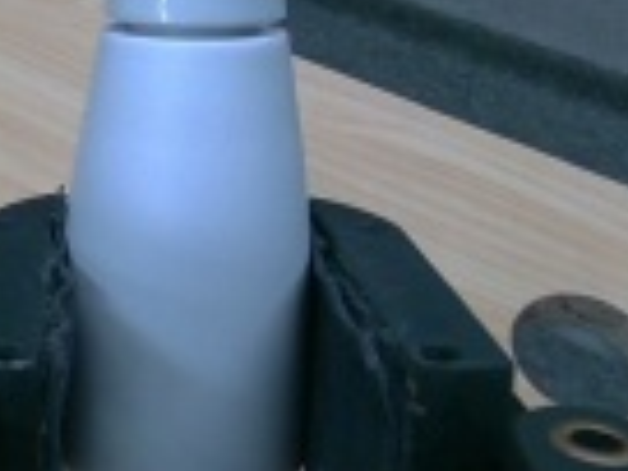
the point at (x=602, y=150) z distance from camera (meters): 1.30
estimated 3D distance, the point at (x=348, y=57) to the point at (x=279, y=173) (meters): 1.30
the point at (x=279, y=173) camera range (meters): 0.09
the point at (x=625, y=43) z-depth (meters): 1.43
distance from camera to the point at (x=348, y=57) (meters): 1.37
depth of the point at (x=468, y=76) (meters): 1.36
